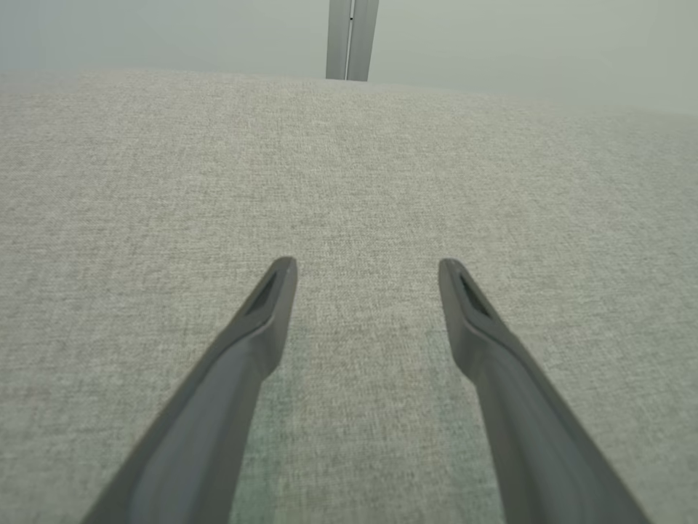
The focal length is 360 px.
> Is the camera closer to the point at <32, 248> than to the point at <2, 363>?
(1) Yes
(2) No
2
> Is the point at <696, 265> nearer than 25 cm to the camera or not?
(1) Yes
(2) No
1
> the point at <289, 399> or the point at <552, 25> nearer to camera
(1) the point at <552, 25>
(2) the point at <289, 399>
2
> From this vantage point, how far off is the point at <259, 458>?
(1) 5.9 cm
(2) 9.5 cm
2
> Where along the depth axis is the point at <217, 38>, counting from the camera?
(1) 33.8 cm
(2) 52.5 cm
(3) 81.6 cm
2
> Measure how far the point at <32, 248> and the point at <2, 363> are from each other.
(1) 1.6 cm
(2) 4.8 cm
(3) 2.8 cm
2
